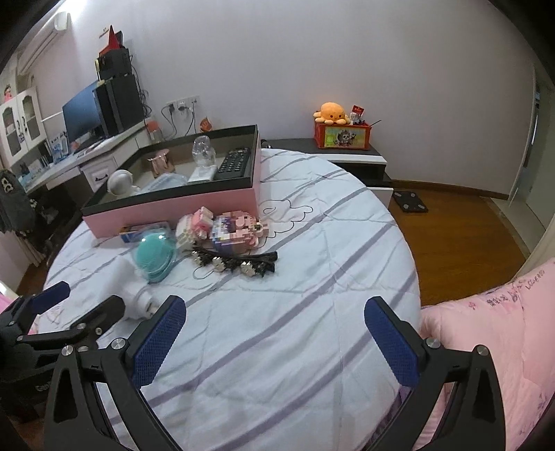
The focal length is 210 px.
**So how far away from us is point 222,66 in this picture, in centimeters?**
around 98.2 centimeters

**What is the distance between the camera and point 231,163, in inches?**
around 13.3 inches

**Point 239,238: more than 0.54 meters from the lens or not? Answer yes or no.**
no

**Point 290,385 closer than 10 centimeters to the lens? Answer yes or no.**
no

